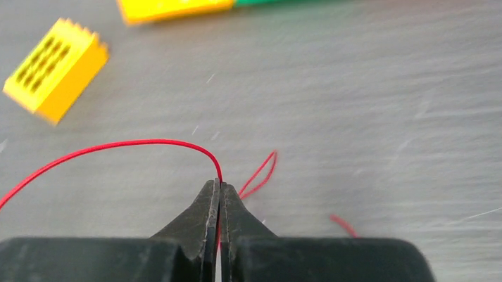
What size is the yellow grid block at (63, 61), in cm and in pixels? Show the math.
Actual span ~ 10.5 cm
Edges: (26, 108), (88, 31)
Span in pixels = sqrt((88 - 26)**2 + (108 - 31)**2) = 99 px
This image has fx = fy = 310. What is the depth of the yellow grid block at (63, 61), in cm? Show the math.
Depth = focal length * actual span / span in pixels = 310 * 10.5 / 99 = 32.9 cm
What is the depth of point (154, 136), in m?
0.300
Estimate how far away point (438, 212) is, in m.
0.220
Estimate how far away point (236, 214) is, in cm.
10.2
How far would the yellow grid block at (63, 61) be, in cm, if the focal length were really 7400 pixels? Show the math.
Depth = focal length * actual span / span in pixels = 7400 * 10.5 / 99 = 784.8 cm
